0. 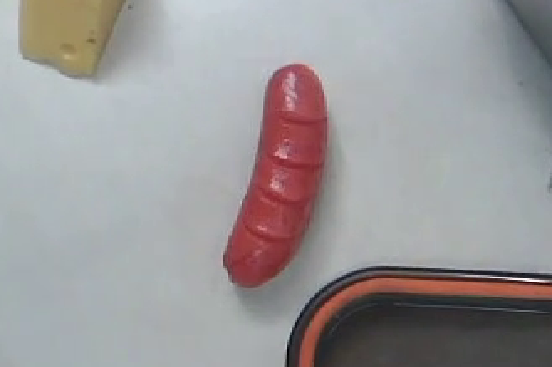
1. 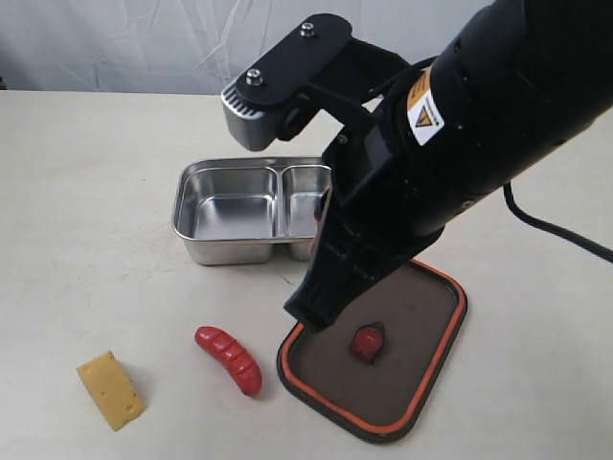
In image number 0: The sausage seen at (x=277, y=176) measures 0.029 m across.
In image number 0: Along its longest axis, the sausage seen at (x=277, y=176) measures 0.093 m.
